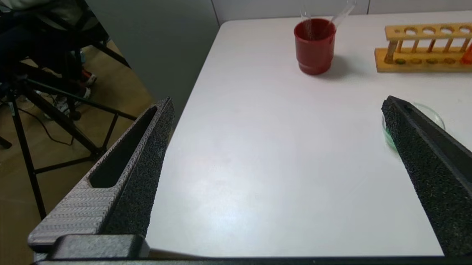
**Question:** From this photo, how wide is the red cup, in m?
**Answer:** 0.074

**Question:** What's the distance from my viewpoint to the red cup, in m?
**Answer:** 0.513

